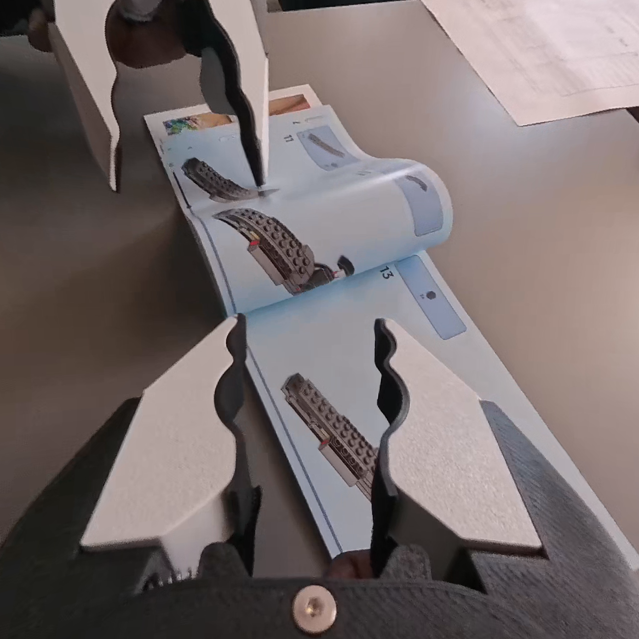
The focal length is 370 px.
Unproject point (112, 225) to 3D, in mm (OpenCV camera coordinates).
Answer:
(-122, -53, 224)

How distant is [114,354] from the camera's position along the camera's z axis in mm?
185

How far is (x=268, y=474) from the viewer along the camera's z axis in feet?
0.535

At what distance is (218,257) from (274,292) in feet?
0.098

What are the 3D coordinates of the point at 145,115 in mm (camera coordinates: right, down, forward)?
(-121, -138, 271)

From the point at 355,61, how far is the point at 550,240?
0.212 metres

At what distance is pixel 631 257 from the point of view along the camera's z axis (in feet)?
0.816

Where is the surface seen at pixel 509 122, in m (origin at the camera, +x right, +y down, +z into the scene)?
(0.146, -0.149, 0.306)

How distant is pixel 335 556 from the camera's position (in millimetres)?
148

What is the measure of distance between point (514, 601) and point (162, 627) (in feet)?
0.165

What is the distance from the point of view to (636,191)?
280 mm

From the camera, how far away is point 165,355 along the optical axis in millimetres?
187

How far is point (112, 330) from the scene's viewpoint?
19.1 cm

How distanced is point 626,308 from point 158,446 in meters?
0.269

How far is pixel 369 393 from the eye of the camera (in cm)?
18.5

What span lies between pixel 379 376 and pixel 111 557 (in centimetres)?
15.0

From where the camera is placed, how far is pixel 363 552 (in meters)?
0.149
